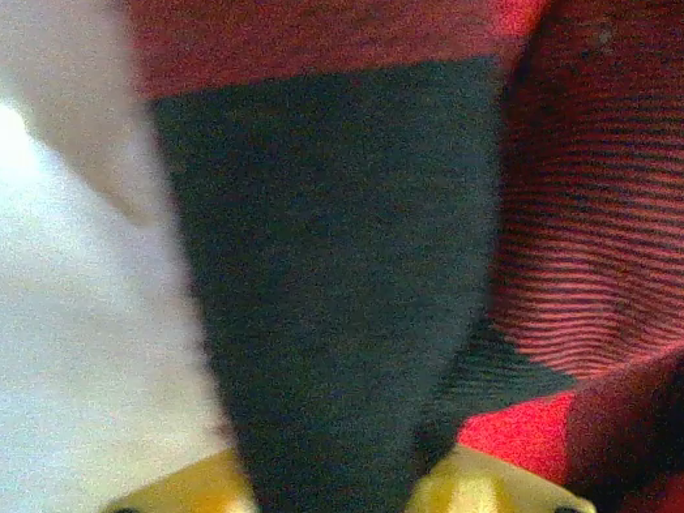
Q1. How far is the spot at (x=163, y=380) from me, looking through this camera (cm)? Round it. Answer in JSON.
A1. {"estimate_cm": 8}

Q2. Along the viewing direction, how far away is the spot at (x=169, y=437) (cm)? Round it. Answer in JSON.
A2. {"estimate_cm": 8}

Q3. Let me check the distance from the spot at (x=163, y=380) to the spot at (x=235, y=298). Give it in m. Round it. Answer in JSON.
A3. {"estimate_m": 0.04}

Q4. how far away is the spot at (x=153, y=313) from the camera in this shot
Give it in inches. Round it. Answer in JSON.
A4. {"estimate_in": 3}

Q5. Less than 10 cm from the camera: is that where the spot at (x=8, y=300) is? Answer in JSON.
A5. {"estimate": true}

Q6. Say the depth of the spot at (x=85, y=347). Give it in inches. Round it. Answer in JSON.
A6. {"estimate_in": 3}

